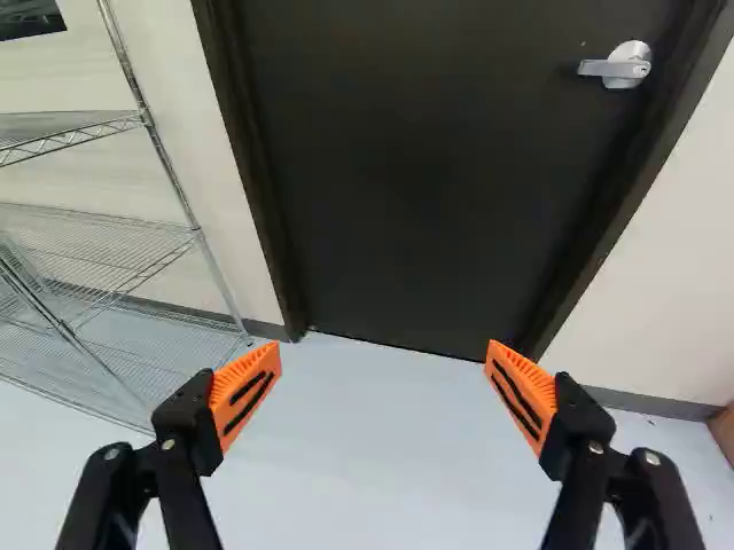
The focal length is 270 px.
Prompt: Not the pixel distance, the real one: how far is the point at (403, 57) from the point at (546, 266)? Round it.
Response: ~69 cm

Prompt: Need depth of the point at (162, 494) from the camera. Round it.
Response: ~9 cm

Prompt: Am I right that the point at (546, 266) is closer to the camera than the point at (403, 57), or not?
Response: no

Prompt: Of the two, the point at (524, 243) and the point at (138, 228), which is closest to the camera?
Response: the point at (524, 243)

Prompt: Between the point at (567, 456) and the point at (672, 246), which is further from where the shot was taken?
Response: the point at (672, 246)

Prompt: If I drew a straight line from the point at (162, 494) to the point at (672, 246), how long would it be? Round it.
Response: ~103 cm

